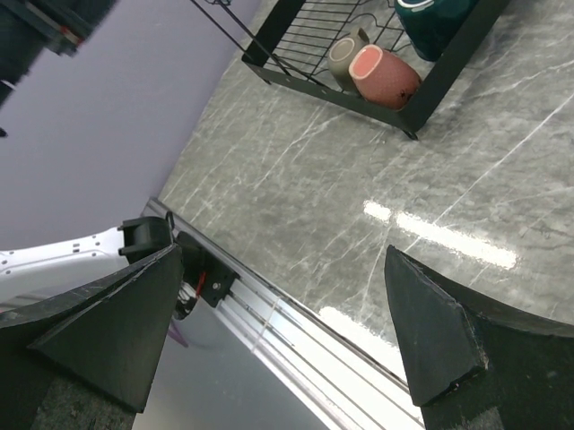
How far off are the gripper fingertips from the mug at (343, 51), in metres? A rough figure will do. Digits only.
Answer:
0.43
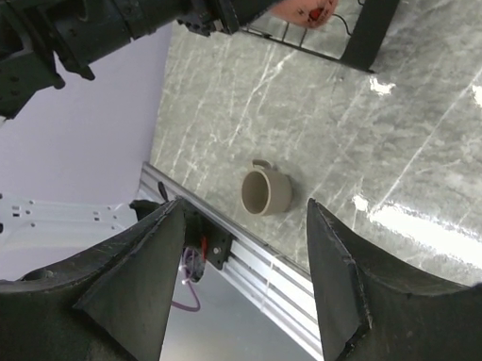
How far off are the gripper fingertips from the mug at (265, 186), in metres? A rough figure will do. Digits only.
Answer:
0.39
